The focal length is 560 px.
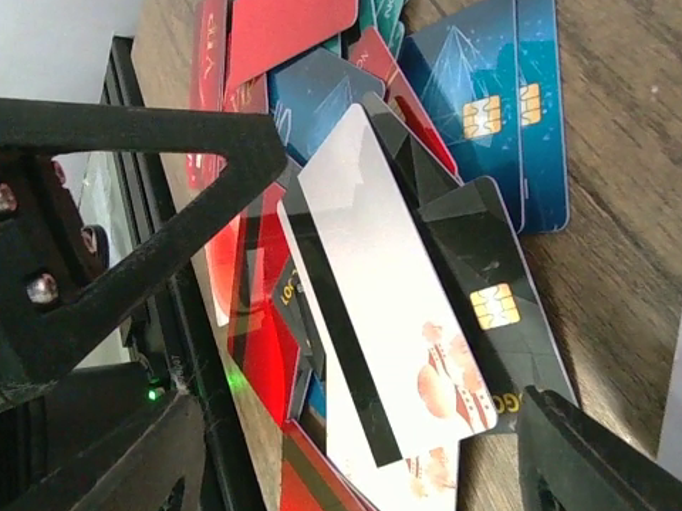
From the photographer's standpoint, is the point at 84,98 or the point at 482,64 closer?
the point at 482,64

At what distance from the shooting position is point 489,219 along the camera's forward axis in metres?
0.117

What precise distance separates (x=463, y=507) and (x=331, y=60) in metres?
0.125

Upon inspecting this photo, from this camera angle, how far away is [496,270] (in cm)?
11.7

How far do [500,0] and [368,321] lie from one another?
0.278ft

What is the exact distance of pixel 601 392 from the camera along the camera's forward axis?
0.104 meters

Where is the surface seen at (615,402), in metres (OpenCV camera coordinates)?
(0.051, 0.027, 0.102)

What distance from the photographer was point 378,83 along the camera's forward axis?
0.143 meters

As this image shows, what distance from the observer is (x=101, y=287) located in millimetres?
122

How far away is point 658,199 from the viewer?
0.093 m

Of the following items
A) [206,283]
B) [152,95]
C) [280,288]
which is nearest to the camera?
[280,288]

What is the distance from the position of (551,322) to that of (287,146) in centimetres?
11.0

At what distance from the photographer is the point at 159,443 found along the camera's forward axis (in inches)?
3.27

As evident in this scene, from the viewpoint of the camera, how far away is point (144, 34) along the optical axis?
0.361m

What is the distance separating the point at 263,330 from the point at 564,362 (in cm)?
12.1

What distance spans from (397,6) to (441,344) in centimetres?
8.9

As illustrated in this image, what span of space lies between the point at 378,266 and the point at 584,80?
66 mm

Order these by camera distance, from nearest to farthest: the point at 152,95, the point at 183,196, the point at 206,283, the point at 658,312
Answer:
the point at 658,312
the point at 206,283
the point at 183,196
the point at 152,95

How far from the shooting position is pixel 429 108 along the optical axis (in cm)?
13.7

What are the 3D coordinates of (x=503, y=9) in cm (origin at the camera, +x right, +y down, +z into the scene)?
(3.6, -5.4, 11.7)

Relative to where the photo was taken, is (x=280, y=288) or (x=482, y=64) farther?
(x=280, y=288)

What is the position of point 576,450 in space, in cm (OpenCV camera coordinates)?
(3.2, 2.7, 7.6)
